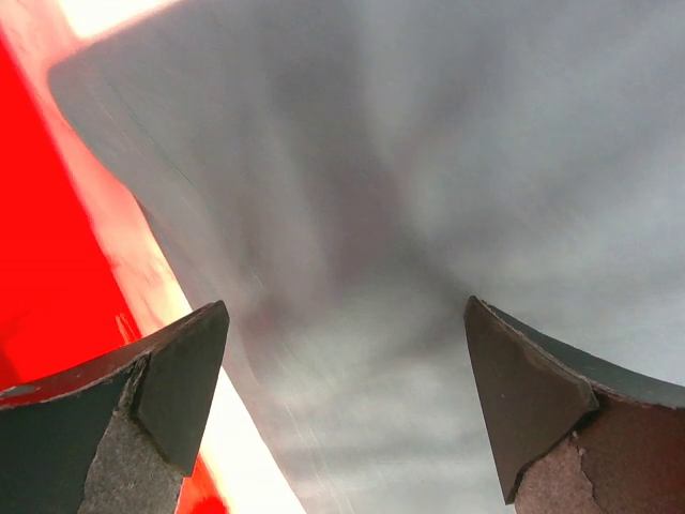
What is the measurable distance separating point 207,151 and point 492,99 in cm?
10.0

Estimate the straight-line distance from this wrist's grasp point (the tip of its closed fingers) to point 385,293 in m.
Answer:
0.023

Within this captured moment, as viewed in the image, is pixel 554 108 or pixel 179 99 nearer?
pixel 554 108

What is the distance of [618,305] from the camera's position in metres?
0.148

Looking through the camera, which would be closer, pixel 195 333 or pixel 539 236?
pixel 195 333

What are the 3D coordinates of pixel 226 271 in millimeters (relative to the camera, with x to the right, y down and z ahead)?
(-51, 5, 175)

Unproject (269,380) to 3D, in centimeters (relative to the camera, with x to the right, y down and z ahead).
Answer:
(-3.7, 5.8, 19.7)

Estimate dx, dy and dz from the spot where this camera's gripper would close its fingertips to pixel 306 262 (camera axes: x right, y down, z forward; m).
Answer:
(-0.015, -0.017, 0.017)

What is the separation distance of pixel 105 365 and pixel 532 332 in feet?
0.336

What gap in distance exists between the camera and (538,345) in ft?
0.328

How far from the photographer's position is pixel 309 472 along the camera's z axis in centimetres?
21.9

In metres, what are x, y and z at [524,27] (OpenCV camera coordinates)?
(0.050, -0.066, 0.118)

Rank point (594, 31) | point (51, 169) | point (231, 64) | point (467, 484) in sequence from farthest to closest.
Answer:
point (467, 484) → point (51, 169) → point (231, 64) → point (594, 31)

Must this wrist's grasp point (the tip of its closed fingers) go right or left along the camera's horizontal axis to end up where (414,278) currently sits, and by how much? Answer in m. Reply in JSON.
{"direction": "right", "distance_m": 0.027}

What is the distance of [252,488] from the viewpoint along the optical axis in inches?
9.24

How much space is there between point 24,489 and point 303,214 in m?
0.113

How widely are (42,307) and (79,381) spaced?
3.54 inches

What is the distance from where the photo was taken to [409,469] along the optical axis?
20.4cm

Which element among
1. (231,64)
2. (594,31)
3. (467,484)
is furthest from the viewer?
(467,484)

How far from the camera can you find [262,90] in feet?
0.461

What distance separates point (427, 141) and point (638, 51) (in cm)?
6.2

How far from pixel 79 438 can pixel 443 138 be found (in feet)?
0.400

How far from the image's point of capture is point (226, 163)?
154mm

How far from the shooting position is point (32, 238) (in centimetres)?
14.9

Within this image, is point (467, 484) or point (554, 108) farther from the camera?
point (467, 484)

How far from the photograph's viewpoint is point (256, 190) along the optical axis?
0.514 feet

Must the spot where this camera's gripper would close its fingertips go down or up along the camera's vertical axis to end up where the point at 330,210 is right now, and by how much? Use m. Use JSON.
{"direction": "up", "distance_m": 0.036}
